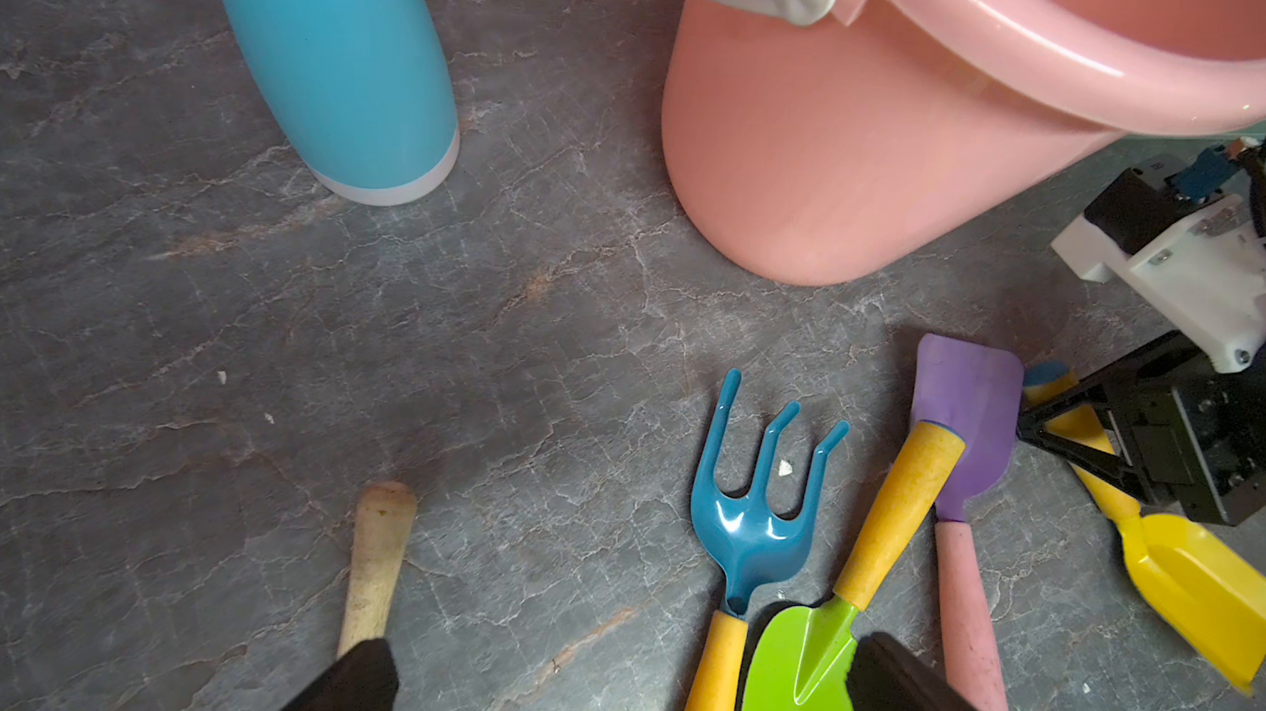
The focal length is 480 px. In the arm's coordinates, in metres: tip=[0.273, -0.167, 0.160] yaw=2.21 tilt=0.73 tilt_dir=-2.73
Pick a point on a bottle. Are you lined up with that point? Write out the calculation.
Bottle: pixel (337, 38)
Going straight down, the gripper lands at: (565, 571)
Offset right in the image ≈ -0.095 m
Offset up in the image ≈ 0.187 m
Image right, in the arm's axes = (cos(yaw), sin(yaw)) = (cos(2.21), sin(2.21)) = (-0.597, 0.803)
Image up, in the arm's axes = (-sin(yaw), cos(yaw)) = (-0.803, -0.597)
Move = offset right * image right + offset up * image up = -0.095 * (-0.597, 0.803) + 0.187 * (-0.803, -0.597) = (-0.093, -0.188) m
Target = tip + move = (0.273, -0.167) + (-0.093, -0.188) = (0.180, -0.355) m
Distance to move = sqrt((-0.093)^2 + (-0.188)^2) = 0.210 m
Lined up (within 0.02 m)? 0.210 >= 0.02, so no
